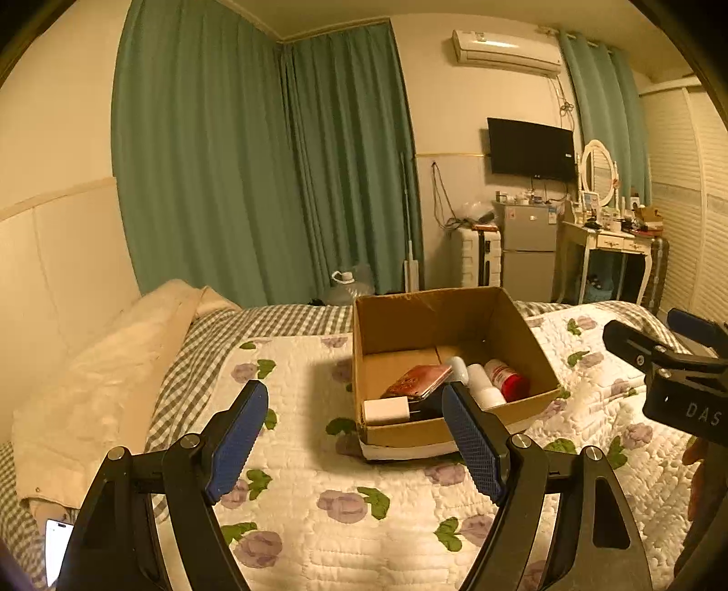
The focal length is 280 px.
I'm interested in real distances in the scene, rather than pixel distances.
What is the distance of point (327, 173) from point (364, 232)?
56.0cm

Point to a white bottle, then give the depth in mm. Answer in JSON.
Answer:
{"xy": [483, 387], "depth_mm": 306}

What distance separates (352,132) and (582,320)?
2.043 m

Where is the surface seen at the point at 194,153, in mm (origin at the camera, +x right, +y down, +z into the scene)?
(-724, -720, 981)

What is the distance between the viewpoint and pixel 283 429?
323mm

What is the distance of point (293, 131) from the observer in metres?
1.829

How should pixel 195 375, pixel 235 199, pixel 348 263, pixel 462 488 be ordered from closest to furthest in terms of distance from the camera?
pixel 462 488 → pixel 195 375 → pixel 235 199 → pixel 348 263

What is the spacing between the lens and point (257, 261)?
1527mm

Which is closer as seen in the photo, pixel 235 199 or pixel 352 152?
pixel 235 199

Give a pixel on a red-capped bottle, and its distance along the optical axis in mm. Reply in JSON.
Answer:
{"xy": [508, 378], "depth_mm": 297}

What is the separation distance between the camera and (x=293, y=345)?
1.513 ft

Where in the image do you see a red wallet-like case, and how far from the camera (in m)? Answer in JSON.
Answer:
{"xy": [417, 381], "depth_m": 0.336}

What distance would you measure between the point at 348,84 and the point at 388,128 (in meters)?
0.519

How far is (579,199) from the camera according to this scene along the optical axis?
1421 mm

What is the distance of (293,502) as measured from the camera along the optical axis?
0.219 meters

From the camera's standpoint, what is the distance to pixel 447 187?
5.953 feet

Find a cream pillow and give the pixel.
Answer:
(105, 378)

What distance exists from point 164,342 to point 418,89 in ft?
7.213

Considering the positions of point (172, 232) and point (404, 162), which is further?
point (404, 162)

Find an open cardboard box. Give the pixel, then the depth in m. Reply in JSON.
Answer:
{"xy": [523, 327], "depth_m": 0.303}

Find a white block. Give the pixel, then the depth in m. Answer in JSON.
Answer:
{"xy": [386, 409], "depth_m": 0.297}

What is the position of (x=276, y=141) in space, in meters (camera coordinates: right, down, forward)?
(-0.538, -1.195, 1.658)

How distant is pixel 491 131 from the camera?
4.879ft
